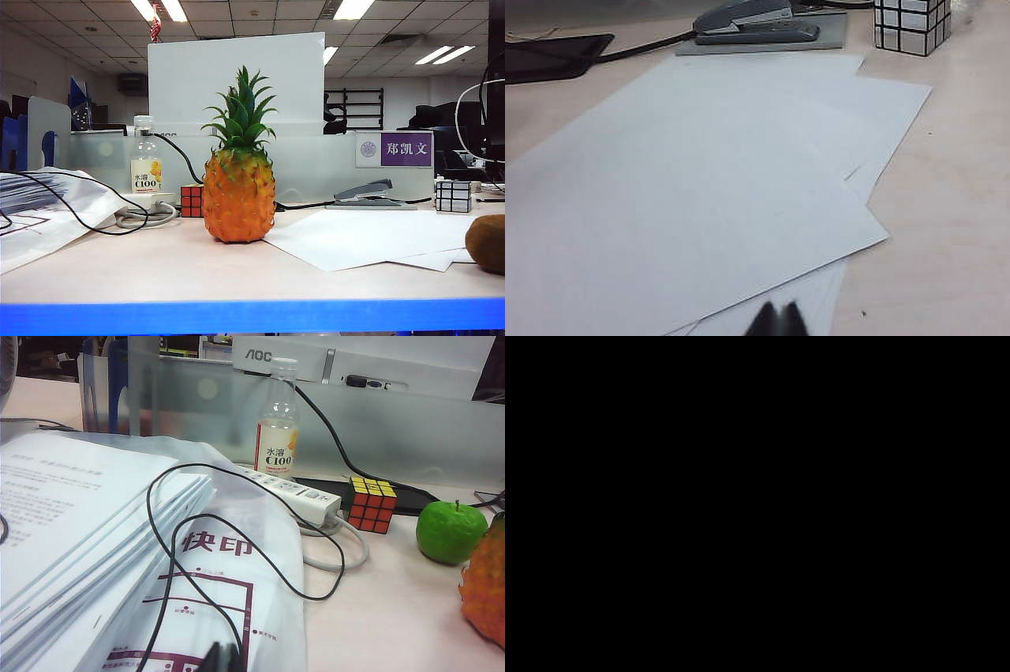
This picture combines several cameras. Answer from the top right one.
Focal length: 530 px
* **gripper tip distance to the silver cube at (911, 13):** 16.9 in.
